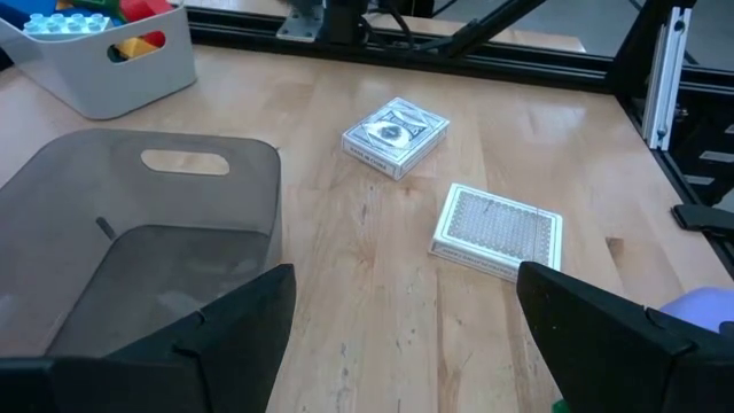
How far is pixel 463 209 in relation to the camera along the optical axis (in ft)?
0.946

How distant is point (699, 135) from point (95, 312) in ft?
2.218

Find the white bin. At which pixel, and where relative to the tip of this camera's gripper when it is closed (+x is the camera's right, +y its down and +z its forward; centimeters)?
[109,63], offset (-24.7, -15.3, 22.5)

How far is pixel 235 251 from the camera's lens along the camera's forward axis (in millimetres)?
271

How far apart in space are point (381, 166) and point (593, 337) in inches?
10.75

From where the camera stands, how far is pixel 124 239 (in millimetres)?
269

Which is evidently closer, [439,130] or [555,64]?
[439,130]

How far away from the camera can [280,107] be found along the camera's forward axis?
1.317ft

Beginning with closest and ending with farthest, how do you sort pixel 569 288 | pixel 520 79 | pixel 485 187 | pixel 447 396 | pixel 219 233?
pixel 569 288 → pixel 447 396 → pixel 219 233 → pixel 485 187 → pixel 520 79

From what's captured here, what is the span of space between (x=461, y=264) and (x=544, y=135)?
208 millimetres

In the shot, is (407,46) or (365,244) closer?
(365,244)

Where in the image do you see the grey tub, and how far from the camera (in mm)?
[137, 240], 270 mm

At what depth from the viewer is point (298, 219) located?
297mm

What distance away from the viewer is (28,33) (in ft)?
1.079

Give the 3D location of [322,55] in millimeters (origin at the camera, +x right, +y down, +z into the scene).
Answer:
(-61, -200, 478)

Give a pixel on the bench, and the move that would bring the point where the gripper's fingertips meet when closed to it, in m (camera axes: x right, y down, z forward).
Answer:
[379, 286], offset (-0.004, 0.034, 0.151)

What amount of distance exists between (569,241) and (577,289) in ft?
0.803

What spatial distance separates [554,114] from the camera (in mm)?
429

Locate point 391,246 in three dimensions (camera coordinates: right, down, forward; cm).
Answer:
(1.7, 2.7, 28.5)

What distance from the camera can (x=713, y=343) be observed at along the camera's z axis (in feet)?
0.197
